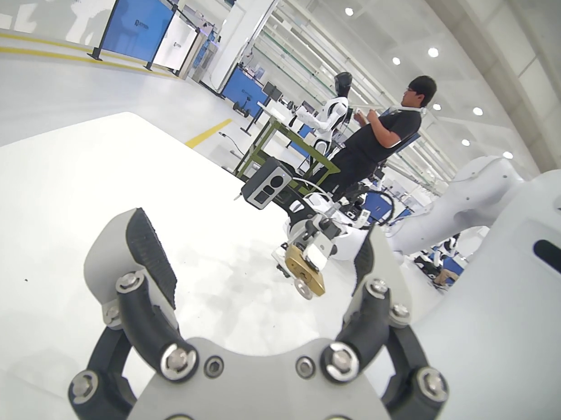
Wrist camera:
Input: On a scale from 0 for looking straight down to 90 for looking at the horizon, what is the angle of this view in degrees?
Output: 71 deg.
